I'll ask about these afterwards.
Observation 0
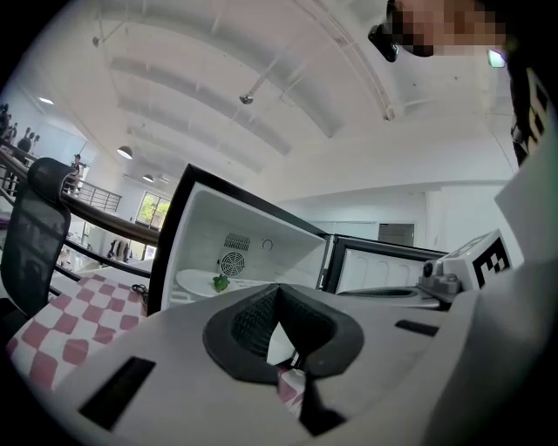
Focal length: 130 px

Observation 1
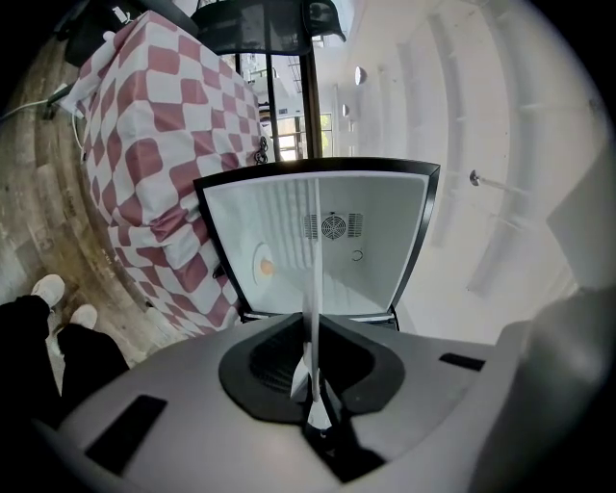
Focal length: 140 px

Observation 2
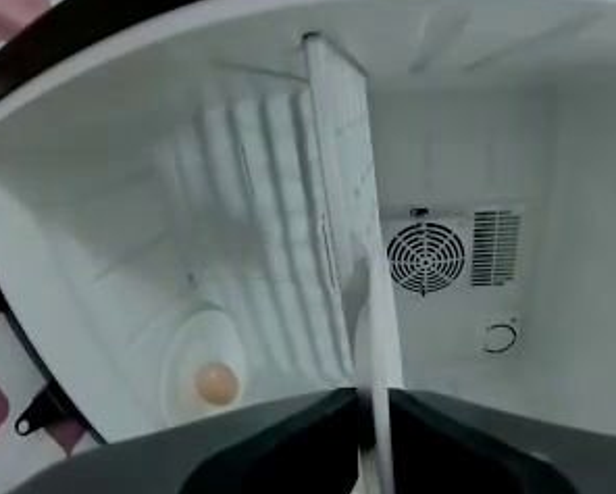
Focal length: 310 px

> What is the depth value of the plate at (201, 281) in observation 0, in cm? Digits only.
28.2
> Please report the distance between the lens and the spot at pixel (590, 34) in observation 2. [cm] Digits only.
6.7
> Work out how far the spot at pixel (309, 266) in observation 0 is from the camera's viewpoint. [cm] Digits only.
39.2
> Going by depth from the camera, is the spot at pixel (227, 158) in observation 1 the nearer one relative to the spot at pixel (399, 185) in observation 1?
nope
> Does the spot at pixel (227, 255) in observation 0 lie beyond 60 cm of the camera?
nope
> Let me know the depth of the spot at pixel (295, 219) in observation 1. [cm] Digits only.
47.1
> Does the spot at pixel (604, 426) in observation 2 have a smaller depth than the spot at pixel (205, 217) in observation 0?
yep
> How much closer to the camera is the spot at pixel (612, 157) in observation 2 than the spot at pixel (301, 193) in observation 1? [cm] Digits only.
28.1
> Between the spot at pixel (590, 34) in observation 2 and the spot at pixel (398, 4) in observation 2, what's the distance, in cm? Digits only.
6.8
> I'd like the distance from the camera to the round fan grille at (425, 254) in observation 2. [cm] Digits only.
29.0
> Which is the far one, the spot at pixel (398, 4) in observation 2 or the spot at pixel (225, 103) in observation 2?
spot at pixel (225, 103) in observation 2
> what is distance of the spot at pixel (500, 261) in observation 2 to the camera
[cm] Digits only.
28.1
